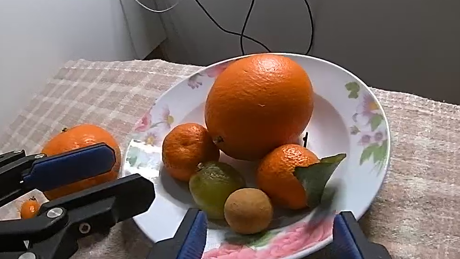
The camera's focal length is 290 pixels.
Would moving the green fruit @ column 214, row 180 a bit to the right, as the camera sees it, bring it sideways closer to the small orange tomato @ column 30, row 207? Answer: No
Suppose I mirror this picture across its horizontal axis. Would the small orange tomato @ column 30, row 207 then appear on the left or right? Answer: Left
